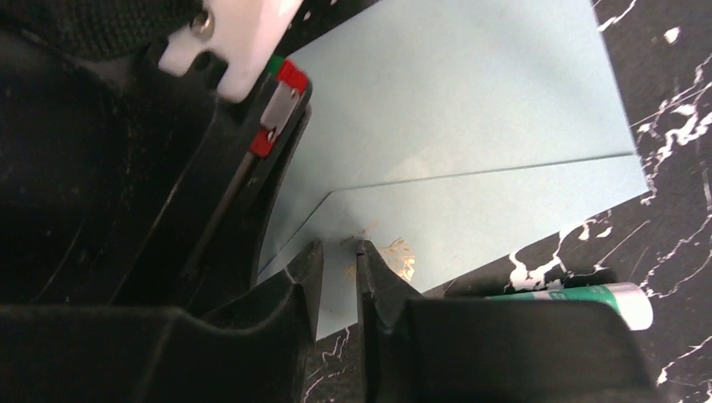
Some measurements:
**If I'm looking through this camera, how far away is the green-and-white glue stick at x=621, y=295 in centimetres? Tell me briefly.**
Somewhere near 15 cm.

**gripper has to go left to reach the green-and-white glue stick at x=621, y=295? Yes or no?**
No

